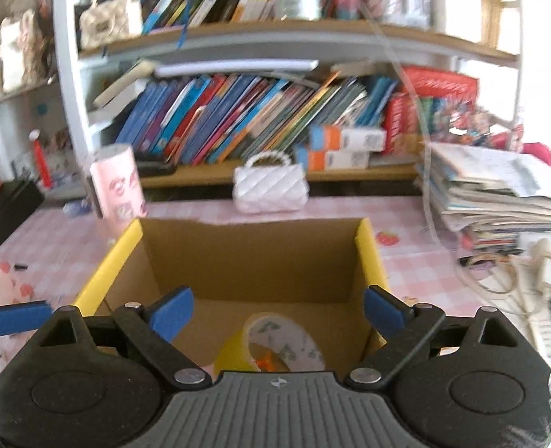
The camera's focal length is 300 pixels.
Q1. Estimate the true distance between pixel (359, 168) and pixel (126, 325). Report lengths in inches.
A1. 21.9

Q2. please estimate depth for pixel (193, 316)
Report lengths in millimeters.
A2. 328

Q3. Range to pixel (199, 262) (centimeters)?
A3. 31.4

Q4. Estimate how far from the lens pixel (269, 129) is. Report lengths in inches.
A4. 23.2

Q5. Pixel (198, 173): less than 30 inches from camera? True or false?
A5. True.

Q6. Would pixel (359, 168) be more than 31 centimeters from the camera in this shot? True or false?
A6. True.

